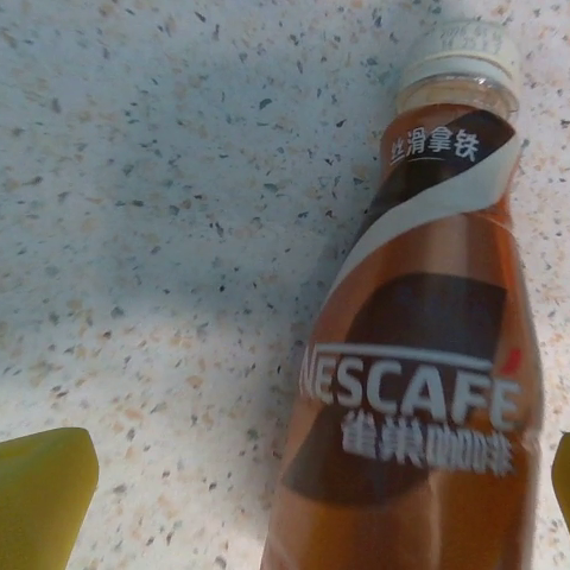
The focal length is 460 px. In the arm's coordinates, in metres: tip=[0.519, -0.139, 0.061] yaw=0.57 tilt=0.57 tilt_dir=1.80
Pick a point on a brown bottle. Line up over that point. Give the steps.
Brown bottle: pixel (410, 460)
Where the gripper would land: (323, 454)
Gap right in the image ~ 0.013 m
Gap up in the image ~ 0.002 m
Image right, in the arm's axes = (cos(yaw), sin(yaw)) = (cos(0.57), sin(0.57)) = (0.842, 0.540)
Image up, in the arm's axes = (-sin(yaw), cos(yaw)) = (-0.540, 0.842)
Move = gap right * image right + gap up * image up = 0.013 * (0.842, 0.540) + 0.002 * (-0.540, 0.842) = (0.010, 0.009) m
Target = tip + move = (0.519, -0.139) + (0.010, 0.009) = (0.529, -0.130) m
Length of the move = sqrt(0.010**2 + 0.009**2) = 0.013 m
Lined up before the move (within 0.02 m)? 0.013 < 0.02, so yes
